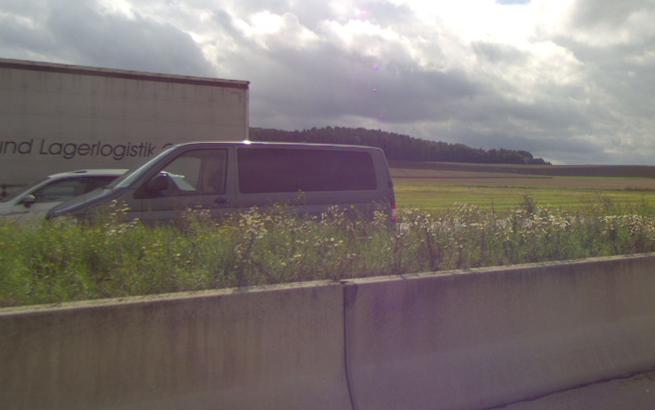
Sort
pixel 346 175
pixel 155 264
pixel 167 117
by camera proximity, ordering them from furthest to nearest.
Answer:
pixel 167 117 > pixel 346 175 > pixel 155 264

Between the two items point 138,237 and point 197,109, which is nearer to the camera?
point 138,237

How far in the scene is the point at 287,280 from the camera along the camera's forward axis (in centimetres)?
345

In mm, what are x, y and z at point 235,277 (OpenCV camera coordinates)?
(-544, 413, 3486)

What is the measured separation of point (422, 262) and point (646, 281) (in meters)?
2.06

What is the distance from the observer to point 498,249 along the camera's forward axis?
4292 millimetres

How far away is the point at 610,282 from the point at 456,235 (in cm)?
128

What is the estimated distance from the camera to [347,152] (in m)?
8.32

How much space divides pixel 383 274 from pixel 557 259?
5.15ft

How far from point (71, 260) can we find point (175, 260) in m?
0.63

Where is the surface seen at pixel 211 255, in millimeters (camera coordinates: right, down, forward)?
(-722, 298, 3667)

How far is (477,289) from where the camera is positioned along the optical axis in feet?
12.2

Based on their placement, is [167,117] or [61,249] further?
[167,117]

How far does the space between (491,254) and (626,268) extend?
110 cm

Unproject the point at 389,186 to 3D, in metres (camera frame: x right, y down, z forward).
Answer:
(0.94, -0.27, 8.41)

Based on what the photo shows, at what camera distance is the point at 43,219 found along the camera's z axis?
419 centimetres

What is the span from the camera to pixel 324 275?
11.6 feet

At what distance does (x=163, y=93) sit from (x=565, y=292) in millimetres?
11777

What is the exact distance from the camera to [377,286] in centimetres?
340

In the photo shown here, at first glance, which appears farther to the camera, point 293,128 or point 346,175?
point 293,128

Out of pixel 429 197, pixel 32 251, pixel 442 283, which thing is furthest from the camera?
pixel 429 197

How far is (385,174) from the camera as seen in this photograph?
8.32 metres

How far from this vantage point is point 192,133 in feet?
46.3
